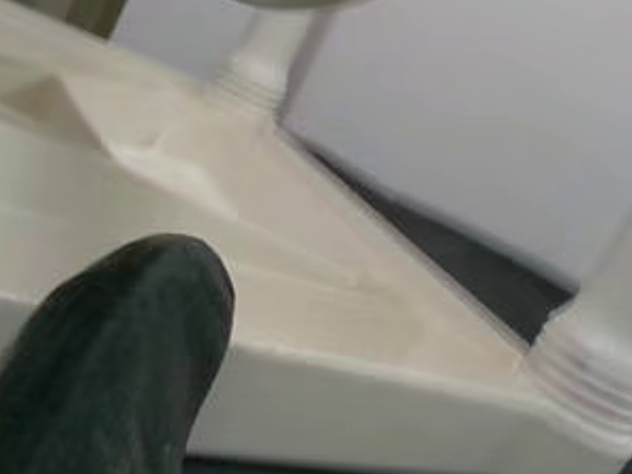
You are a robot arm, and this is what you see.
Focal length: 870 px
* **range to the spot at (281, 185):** 42.9 centimetres
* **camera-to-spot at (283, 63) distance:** 54.0 centimetres
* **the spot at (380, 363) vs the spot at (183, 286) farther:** The spot at (380, 363)
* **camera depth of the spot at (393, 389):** 24.6 centimetres
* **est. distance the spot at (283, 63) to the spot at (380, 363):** 33.1 centimetres
